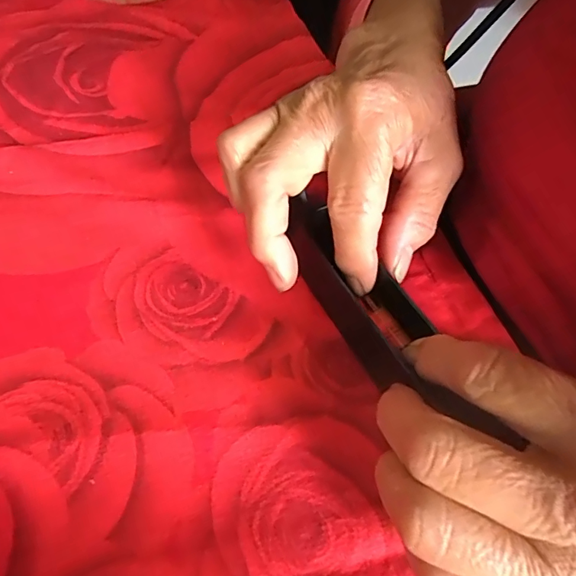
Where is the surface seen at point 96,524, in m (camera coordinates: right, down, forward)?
(-0.071, 0.086, 0.161)

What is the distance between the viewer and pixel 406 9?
24.8 cm

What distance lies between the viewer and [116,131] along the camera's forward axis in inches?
11.42

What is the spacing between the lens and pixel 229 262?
23.7cm

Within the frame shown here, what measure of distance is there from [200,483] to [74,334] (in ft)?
0.301

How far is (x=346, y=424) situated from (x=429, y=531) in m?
0.067

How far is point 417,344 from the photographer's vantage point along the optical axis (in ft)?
0.625

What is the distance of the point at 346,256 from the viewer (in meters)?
0.200

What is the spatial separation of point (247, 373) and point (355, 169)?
100mm

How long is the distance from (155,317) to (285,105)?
0.117 meters

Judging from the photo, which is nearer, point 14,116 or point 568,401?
point 568,401

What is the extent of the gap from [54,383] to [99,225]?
3.73 inches

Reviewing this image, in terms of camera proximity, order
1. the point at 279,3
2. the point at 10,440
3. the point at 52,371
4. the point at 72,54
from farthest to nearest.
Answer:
the point at 279,3, the point at 72,54, the point at 52,371, the point at 10,440

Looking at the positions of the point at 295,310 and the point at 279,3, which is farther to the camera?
the point at 279,3

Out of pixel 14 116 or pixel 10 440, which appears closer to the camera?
pixel 10 440

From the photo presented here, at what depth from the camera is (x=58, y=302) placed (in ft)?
0.703

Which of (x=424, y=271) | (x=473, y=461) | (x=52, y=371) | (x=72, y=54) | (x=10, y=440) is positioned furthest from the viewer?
(x=72, y=54)

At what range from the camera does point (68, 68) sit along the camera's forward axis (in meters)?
0.337

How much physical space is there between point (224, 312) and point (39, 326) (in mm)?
89

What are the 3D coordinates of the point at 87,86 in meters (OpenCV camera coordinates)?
(-0.158, -0.159, 0.327)

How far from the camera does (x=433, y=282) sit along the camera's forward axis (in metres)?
0.239

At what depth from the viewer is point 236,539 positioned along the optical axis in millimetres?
164

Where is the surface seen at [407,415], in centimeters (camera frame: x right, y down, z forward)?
(3.6, 4.0, 14.7)
